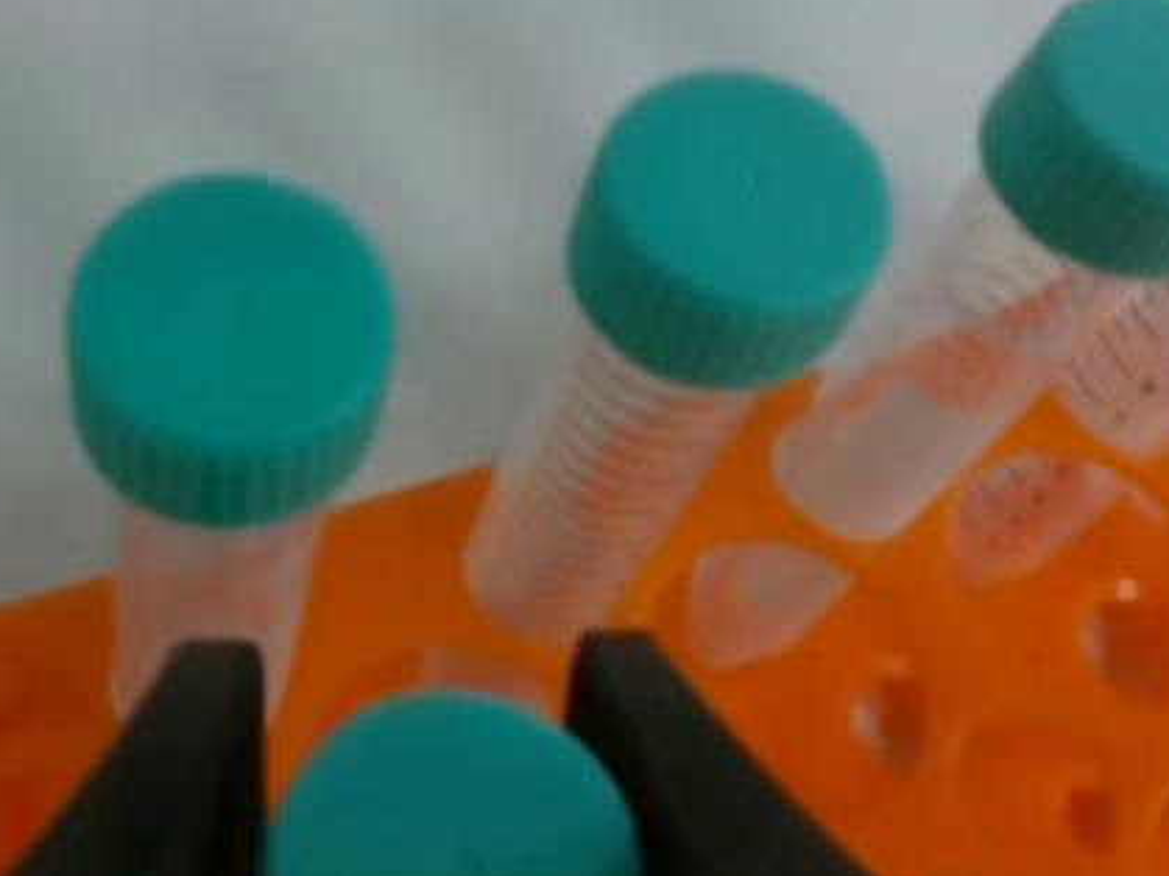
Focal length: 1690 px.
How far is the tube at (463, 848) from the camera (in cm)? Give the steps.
Actual span ≈ 2.0 cm
Edges: (269, 848), (637, 848)
Apparent span = 637 − 269 = 368 px
Distance = focal length × actual span ÷ apparent span = 1690 × 2.0 ÷ 368 = 9.2 cm
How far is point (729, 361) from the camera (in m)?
0.127
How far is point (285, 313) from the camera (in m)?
0.119
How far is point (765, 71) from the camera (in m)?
0.291
